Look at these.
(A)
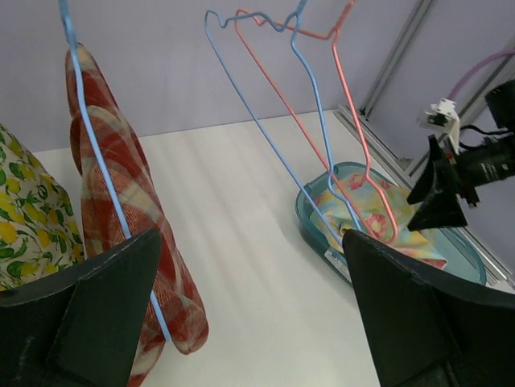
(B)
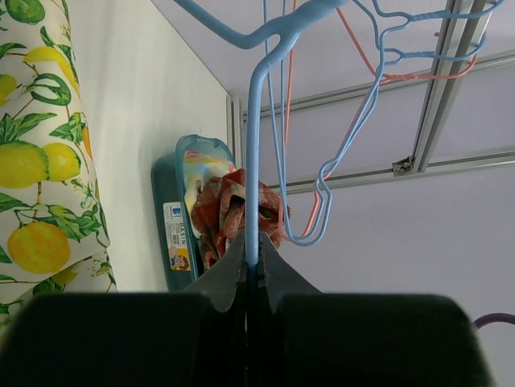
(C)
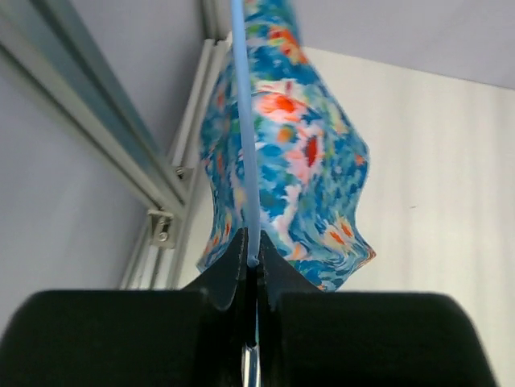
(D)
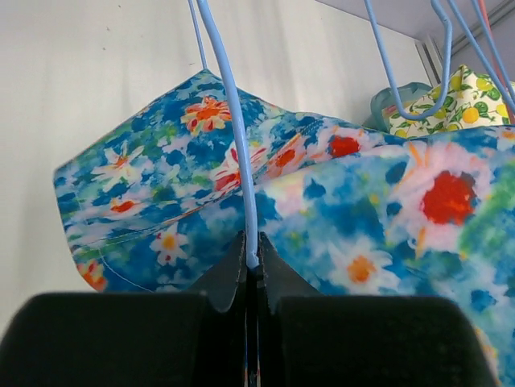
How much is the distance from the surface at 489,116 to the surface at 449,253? About 36.9cm
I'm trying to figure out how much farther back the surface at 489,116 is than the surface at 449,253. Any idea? About 26.6cm
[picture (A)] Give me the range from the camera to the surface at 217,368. About 48.3cm
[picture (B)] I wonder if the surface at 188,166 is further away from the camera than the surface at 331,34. No
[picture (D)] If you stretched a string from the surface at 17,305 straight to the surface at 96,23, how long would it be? About 39.3cm
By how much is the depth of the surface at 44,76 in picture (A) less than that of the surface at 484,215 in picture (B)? 18.6cm
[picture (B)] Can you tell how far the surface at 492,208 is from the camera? About 74.3cm
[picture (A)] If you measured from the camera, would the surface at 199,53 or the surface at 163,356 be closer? The surface at 163,356
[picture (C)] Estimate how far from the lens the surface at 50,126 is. About 22.9cm
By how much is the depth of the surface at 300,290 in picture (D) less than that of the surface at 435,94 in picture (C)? 48.5cm
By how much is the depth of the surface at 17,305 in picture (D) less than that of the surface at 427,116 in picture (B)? 15.6cm
